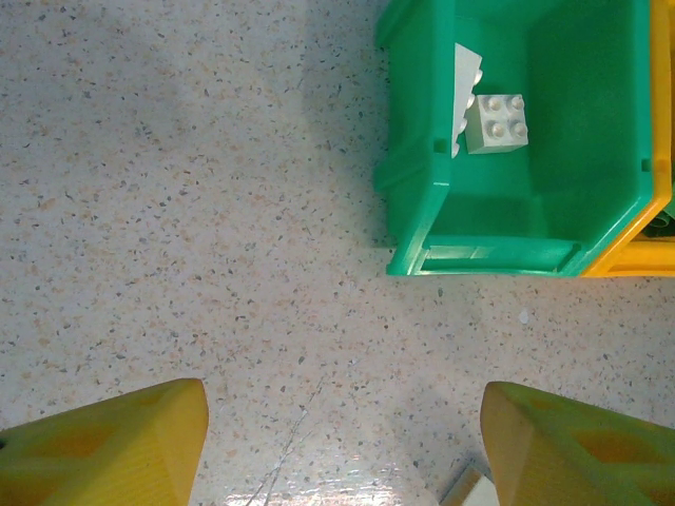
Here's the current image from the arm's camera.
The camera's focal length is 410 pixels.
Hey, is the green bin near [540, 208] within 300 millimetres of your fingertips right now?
Yes.
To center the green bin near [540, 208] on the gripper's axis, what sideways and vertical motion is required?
129 millimetres to the right, then 23 millimetres down.
